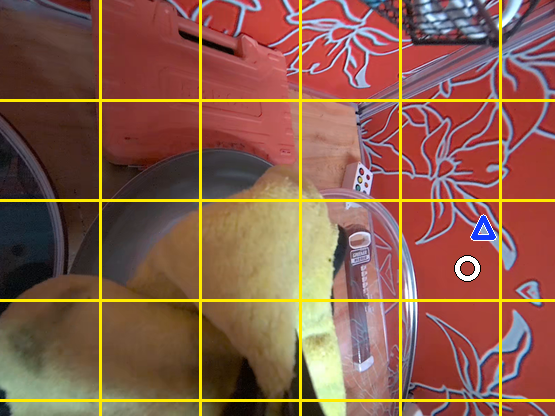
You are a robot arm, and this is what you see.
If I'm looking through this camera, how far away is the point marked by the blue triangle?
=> 19.3 inches
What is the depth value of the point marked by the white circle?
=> 20.5 inches
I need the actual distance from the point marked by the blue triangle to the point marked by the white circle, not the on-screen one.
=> 3.6 inches
